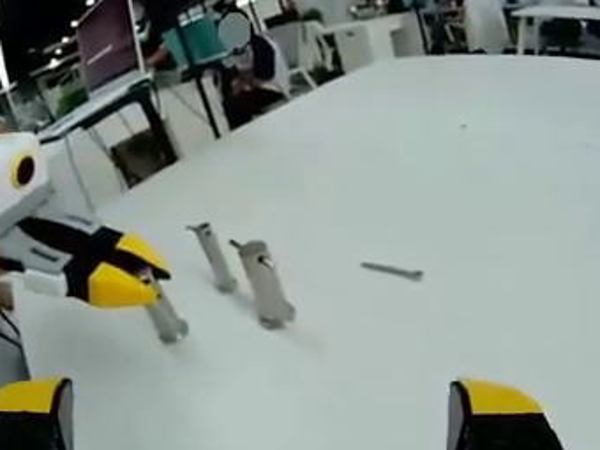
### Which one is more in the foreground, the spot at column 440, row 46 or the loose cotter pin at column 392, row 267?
loose cotter pin at column 392, row 267

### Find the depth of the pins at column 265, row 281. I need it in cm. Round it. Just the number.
25

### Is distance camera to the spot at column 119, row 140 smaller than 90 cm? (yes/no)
no

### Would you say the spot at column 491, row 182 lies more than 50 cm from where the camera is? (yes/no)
no

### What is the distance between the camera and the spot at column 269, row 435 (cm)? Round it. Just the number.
19

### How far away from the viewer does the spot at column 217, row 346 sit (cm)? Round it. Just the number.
26

